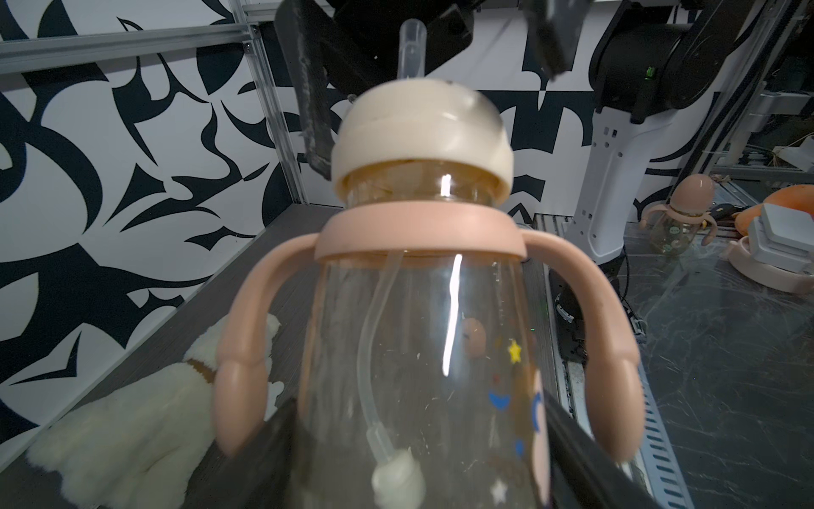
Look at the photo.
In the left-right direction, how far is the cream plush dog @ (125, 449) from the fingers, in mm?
292 millimeters left
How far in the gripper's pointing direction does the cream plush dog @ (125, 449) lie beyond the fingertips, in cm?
10.7 centimeters
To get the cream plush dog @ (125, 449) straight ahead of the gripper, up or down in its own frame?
down
